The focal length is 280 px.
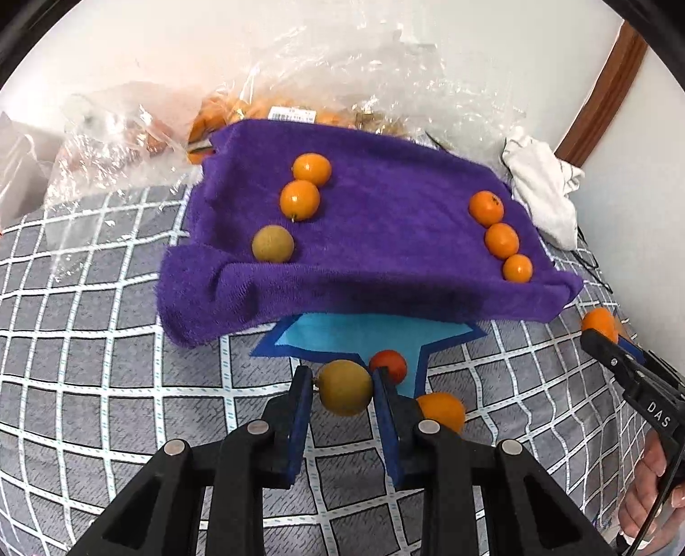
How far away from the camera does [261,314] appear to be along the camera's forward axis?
161 millimetres

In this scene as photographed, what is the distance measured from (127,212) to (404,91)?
0.381m

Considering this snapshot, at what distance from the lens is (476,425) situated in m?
0.158

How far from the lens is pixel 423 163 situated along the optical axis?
318 millimetres

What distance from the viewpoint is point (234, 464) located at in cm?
5.5

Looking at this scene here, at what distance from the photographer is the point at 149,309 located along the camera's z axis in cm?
14.8

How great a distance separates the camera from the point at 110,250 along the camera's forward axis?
16.6 cm

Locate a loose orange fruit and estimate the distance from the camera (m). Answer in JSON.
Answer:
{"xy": [442, 411], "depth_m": 0.138}

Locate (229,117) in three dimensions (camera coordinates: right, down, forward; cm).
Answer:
(-14.0, -20.6, 28.8)

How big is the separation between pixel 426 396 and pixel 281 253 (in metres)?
0.128

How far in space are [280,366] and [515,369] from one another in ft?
0.620

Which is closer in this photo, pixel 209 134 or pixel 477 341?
pixel 477 341

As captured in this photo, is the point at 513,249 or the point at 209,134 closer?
the point at 513,249

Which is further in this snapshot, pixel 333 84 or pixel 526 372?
pixel 333 84

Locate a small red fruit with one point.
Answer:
[388, 364]

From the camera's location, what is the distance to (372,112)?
1.112 feet

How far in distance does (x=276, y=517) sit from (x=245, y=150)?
0.919 feet

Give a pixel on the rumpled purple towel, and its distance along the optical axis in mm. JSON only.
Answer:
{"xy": [392, 243], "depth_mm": 234}

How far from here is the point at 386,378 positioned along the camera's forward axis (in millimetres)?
105

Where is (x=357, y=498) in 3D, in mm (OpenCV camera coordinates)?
(8, 119, 116)

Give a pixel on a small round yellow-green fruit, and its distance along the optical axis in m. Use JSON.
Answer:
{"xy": [345, 388], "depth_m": 0.108}
